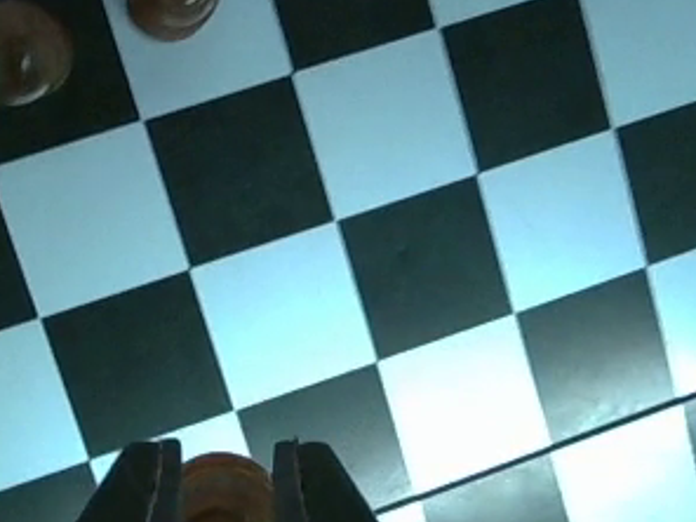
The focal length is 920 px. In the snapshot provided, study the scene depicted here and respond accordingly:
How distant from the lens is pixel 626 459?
8.59 inches

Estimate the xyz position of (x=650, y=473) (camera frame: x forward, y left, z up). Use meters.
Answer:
(0.220, -0.066, -0.047)

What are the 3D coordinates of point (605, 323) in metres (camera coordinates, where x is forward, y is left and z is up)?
(0.210, -0.055, -0.013)

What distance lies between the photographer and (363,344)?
0.647 ft

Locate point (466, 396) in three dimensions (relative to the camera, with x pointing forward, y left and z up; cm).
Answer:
(20.5, -2.5, -2.8)

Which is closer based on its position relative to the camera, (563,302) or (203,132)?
(203,132)

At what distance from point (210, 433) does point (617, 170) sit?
0.336ft

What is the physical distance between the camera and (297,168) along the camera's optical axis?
18.6 centimetres

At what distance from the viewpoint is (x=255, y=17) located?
0.178 m

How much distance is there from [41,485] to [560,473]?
0.367 feet

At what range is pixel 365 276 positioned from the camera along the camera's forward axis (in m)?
0.195

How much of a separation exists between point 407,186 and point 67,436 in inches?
3.40

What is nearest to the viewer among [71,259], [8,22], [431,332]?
[8,22]

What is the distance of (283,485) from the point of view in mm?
83

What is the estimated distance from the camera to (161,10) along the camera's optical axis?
13.8 cm

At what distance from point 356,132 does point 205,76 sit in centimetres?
3.3

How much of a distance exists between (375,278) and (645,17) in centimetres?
7.9

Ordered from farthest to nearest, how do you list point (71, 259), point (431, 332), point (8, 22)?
point (431, 332) → point (71, 259) → point (8, 22)

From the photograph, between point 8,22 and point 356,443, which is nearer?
point 8,22

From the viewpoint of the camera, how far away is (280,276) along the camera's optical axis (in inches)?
7.48

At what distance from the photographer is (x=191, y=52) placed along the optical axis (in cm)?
17.6

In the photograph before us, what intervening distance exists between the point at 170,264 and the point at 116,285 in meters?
0.012
